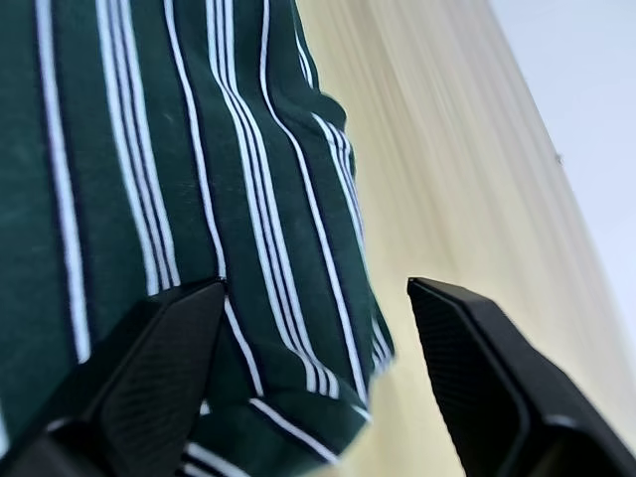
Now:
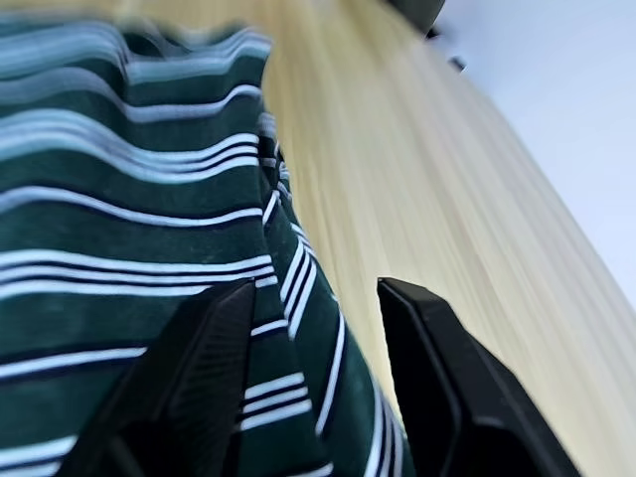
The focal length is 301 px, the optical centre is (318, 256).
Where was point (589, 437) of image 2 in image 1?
[480, 223]
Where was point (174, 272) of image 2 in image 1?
moved
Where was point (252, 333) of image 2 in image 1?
on the gripper
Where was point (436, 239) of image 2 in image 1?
[324, 0]
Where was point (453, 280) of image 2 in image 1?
[342, 49]
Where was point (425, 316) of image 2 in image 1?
on the gripper
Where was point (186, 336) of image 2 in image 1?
on the gripper
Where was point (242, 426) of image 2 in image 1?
moved
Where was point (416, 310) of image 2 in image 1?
on the gripper
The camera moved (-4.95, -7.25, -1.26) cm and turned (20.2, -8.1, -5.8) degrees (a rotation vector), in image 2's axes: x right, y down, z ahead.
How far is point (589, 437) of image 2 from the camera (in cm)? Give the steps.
Same point in image 1: (480, 223)
Lens distortion: small
Corrected for the turn = (480, 223) rotated by (-20.2, 8.1, 5.8) degrees = (545, 354)
Disparity in y = 354 − 437 = -83 px
Pixels from centre = 354 − 256 = 98 px
Depth = (focal length × move down − pixels from centre × move ahead) ÷ disparity = (301 × (-7.25) − 98 × (-1.26)) ÷ (-83) = (-2182.25 − (-123.48)) ÷ (-83) = -2058.77 ÷ (-83) = 24.8 cm
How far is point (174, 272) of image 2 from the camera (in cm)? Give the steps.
Same point in image 1: it moved, so can't triangulate
Depth by eye ≈ 10.4 cm
